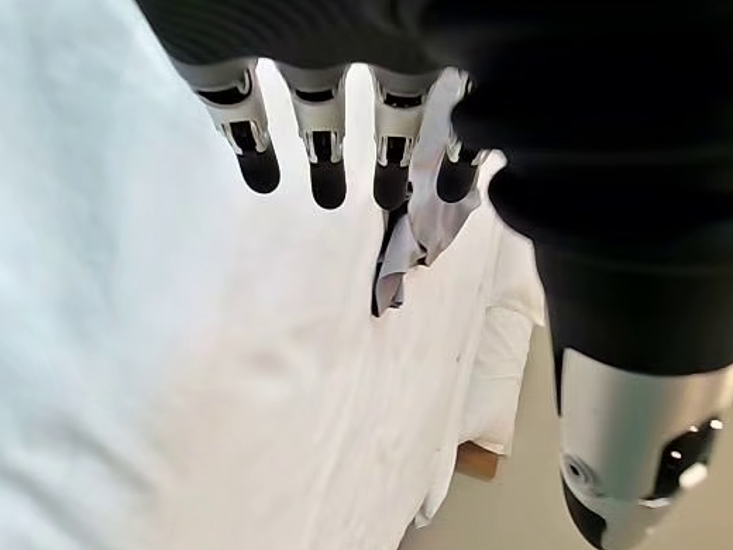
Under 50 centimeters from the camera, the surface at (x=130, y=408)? yes
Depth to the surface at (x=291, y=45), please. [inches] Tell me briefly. Relative to the camera, the surface at (x=291, y=45) sits at a depth of 3.7 inches.
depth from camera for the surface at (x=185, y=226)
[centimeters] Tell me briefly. The z-distance from the camera to the surface at (x=185, y=226) is 25.3 centimeters.
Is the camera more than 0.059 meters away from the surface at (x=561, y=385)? yes
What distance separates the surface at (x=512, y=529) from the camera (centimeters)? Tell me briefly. In this image, the depth of the surface at (x=512, y=529) is roughly 127.4 centimeters.
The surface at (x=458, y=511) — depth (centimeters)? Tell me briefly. In camera coordinates, the surface at (x=458, y=511) has a depth of 133.6 centimeters.
